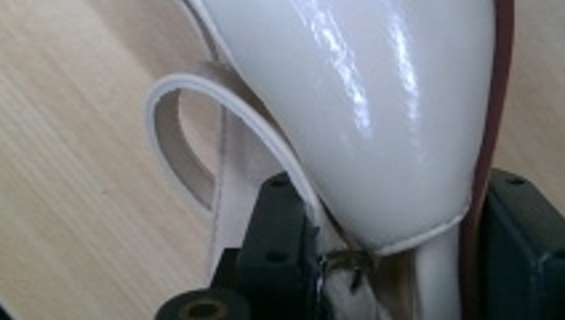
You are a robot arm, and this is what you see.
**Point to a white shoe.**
(353, 22)

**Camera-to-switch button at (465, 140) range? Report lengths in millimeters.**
Not in this picture

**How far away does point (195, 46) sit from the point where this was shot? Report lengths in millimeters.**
156 mm

